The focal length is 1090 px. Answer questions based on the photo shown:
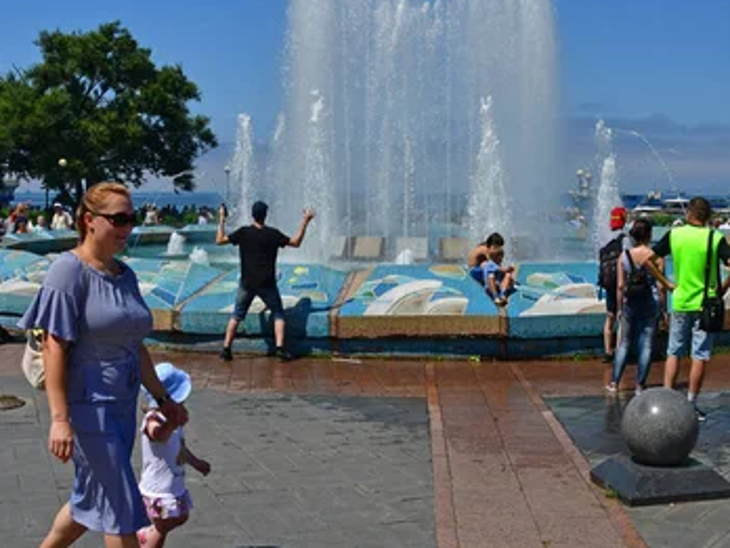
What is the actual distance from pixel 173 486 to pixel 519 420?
12.1ft

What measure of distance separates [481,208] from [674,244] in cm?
1187

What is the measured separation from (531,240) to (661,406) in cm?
1290

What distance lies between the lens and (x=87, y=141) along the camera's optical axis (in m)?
47.4

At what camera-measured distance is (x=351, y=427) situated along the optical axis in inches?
302

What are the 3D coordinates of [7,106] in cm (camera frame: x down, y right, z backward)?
(-695, -1475, -4627)

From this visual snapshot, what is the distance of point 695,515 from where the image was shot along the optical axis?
5.51 m

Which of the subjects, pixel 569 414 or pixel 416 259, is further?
pixel 416 259

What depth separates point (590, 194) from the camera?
2613cm

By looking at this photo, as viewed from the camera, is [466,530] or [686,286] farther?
[686,286]

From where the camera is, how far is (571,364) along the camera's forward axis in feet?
33.7

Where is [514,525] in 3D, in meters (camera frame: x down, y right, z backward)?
(1.23, 0.74, -5.34)

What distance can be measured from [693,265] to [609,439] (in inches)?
56.0

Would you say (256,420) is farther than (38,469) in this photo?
Yes

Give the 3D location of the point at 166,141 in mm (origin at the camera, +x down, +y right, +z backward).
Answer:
(-5942, -8868, -49751)

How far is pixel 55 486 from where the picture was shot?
6.19 meters

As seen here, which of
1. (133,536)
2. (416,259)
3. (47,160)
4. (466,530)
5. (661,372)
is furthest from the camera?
(47,160)

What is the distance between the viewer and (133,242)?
23.1 metres

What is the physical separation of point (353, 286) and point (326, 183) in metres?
9.66

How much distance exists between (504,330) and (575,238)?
11230 mm

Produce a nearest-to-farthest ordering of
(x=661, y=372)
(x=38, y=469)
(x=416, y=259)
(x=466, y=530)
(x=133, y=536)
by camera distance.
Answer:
(x=133, y=536), (x=466, y=530), (x=38, y=469), (x=661, y=372), (x=416, y=259)

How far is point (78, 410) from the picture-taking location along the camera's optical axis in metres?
3.99

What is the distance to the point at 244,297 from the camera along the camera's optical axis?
34.1 ft
